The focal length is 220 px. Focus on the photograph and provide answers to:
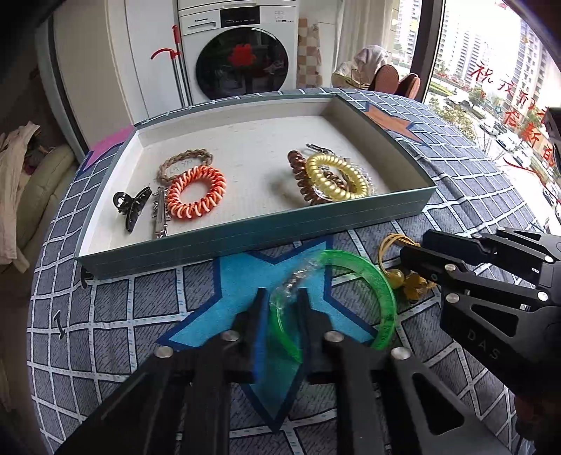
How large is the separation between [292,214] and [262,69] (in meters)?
1.180

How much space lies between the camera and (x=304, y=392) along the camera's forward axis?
0.316ft

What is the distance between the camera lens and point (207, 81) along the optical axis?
849mm

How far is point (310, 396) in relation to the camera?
0.095 metres

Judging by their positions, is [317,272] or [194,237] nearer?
[194,237]

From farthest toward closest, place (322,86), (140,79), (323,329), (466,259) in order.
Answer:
(322,86) > (140,79) > (466,259) > (323,329)

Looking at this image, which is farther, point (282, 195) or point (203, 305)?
point (282, 195)

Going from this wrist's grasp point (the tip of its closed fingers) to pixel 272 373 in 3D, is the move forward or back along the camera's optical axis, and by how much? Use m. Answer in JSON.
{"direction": "back", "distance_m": 0.028}

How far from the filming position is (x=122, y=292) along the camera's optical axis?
126 mm

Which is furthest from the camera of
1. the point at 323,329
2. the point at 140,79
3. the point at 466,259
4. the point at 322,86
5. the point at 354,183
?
the point at 322,86

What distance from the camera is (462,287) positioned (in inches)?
3.15

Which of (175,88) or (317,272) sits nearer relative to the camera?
(317,272)

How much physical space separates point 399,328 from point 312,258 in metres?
0.076

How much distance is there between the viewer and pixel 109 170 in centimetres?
16.3

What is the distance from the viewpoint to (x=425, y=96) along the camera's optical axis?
0.766m

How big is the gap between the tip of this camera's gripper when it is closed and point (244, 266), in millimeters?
33

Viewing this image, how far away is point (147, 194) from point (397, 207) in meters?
0.212

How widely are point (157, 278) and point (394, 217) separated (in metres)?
0.190

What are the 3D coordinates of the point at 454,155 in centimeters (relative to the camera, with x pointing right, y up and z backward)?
(27.7, 13.6, -24.7)

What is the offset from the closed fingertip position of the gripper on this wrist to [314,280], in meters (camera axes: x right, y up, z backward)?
(0.021, 0.008, -0.006)

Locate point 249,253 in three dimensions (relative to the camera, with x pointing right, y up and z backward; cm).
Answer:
(-2.3, -1.0, -14.8)

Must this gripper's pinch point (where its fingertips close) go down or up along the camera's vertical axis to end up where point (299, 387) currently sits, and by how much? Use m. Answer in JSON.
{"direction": "down", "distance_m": 0.046}

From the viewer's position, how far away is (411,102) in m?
0.384

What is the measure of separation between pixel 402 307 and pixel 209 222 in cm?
15.3

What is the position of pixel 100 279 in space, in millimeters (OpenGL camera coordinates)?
(-149, -32, -127)

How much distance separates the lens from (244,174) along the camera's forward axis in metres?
0.192

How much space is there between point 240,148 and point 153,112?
3.696 ft
